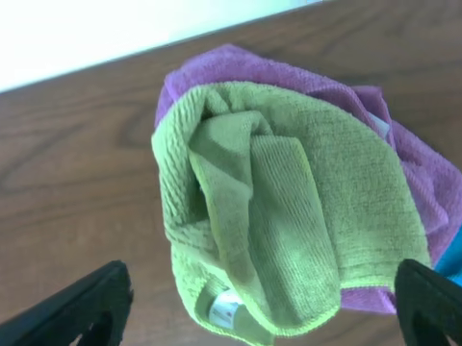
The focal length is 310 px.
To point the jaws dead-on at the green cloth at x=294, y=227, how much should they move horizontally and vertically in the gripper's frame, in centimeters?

right 2.0 centimeters, down 2.9 centimeters

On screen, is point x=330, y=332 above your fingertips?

no

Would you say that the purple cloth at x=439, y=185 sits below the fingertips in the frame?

no

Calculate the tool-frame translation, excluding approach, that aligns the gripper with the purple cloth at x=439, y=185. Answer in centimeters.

right 11.9 centimeters, down 2.3 centimeters

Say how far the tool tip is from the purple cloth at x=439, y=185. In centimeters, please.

16.5 centimeters

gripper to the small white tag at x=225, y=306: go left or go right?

left

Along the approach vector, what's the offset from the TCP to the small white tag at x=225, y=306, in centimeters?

6.7 centimeters

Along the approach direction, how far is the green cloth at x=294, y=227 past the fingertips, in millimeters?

73 millimeters

